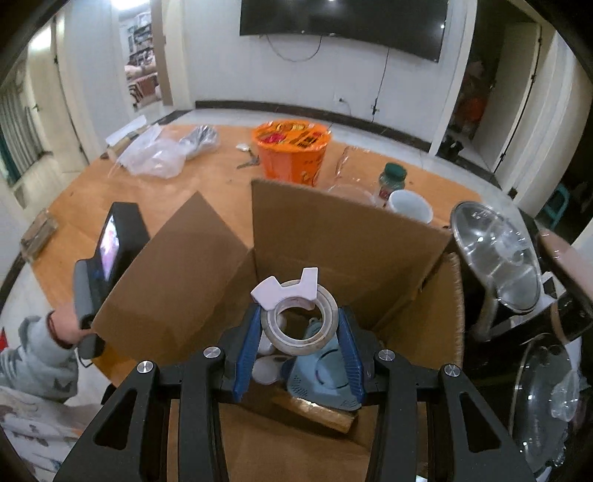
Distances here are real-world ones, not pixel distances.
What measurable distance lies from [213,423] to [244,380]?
28 millimetres

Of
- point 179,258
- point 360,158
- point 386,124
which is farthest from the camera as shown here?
point 386,124

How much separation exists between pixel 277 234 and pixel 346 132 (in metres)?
1.80

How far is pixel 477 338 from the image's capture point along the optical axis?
12.9cm

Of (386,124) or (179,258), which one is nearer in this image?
(179,258)

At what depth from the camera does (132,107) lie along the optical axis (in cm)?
130.2

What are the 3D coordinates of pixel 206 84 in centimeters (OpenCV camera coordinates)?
(-91.6, -173.3, 173.9)

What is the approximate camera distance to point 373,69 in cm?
123.6

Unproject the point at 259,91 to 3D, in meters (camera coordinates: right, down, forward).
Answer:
(-0.338, -1.490, 1.709)

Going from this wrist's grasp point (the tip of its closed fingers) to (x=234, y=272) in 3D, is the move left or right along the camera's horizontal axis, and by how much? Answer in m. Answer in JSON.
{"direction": "left", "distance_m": 0.053}

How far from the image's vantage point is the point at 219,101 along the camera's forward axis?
6.167 feet

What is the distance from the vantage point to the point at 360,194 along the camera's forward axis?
0.43 metres

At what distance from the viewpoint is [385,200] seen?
1.187ft

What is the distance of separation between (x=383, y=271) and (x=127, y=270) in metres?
0.18

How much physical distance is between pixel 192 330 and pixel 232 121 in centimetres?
204.7

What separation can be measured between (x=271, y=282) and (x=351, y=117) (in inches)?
77.35

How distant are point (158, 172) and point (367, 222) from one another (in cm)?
48.7

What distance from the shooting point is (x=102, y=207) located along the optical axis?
1.298 feet

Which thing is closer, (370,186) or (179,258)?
(179,258)

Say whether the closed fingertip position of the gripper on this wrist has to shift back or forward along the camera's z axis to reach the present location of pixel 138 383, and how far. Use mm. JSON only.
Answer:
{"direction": "back", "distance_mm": 77}

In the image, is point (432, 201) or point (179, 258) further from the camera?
point (432, 201)

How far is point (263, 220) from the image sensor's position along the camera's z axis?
6.95 inches

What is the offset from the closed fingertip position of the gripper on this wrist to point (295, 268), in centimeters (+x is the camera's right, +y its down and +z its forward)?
(-0.1, -2.3, 7.4)

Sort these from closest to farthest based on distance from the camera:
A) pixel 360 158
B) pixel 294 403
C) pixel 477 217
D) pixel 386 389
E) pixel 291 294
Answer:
pixel 386 389
pixel 291 294
pixel 294 403
pixel 477 217
pixel 360 158

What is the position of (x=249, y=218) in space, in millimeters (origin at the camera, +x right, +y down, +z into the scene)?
(-78, -58, 378)

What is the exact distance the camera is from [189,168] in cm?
47.3

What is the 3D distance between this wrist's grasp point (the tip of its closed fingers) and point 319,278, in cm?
7.8
